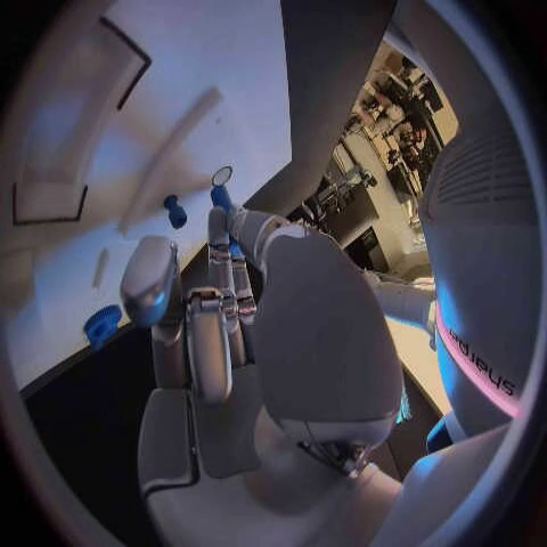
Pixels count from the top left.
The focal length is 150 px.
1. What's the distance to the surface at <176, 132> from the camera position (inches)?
About 2.5 inches.
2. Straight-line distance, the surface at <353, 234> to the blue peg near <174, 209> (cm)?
I'd say 150.0 centimeters.
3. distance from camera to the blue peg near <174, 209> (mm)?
Looks like 99 millimeters.
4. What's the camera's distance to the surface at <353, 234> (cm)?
129.5 centimeters.
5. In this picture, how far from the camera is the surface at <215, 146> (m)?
Its depth is about 0.097 meters.
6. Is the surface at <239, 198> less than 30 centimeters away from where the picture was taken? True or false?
true
